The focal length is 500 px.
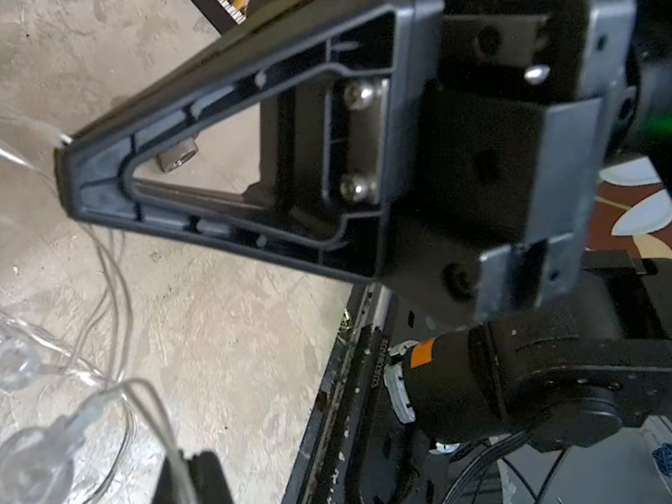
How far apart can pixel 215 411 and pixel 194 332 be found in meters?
0.04

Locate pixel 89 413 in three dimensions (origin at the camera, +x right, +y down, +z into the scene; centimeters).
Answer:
(-10.8, 6.8, 20.7)

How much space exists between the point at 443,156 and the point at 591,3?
36 millimetres

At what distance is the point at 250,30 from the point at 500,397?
0.27 meters

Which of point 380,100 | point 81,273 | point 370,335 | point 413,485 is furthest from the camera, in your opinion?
point 370,335

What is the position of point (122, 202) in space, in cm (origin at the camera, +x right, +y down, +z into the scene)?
(-4.5, -1.0, 9.9)

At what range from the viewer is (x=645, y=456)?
683mm

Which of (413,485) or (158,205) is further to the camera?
(413,485)

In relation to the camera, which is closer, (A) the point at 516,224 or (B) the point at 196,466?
(B) the point at 196,466

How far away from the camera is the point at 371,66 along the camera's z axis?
0.351ft

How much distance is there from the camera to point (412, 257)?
0.412 feet

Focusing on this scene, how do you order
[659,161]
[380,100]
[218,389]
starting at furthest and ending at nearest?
[218,389], [659,161], [380,100]

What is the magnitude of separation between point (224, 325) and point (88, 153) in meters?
0.22

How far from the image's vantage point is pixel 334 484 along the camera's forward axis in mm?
316

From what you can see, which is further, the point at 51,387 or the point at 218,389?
the point at 218,389

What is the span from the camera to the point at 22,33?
25.6cm

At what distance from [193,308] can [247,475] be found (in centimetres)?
8.6

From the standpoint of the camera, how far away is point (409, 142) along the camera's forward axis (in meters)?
0.12

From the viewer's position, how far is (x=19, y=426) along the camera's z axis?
0.619 ft

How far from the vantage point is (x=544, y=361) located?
30.3 centimetres

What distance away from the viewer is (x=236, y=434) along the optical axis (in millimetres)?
277

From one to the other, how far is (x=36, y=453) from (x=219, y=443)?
0.319 feet

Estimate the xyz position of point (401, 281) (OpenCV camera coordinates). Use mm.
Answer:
(14, 6, 130)
